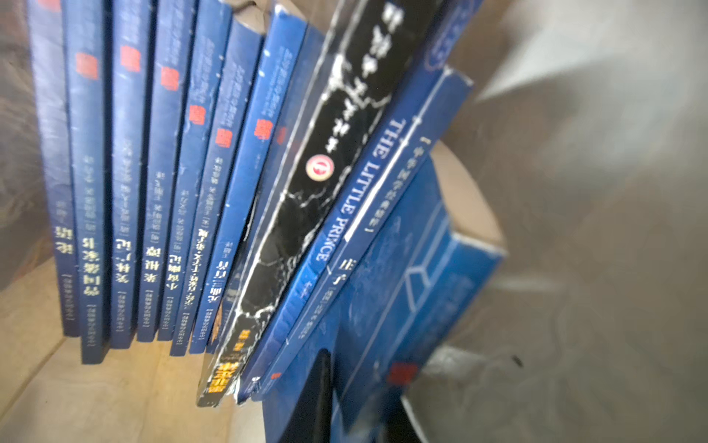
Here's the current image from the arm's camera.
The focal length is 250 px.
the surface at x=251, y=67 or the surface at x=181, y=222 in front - the surface at x=251, y=67
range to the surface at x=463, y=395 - 3.4 inches
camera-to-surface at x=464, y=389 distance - 3.4 inches
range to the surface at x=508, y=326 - 3.1 inches
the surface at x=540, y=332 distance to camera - 2.8 inches
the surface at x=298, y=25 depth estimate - 2.8 inches
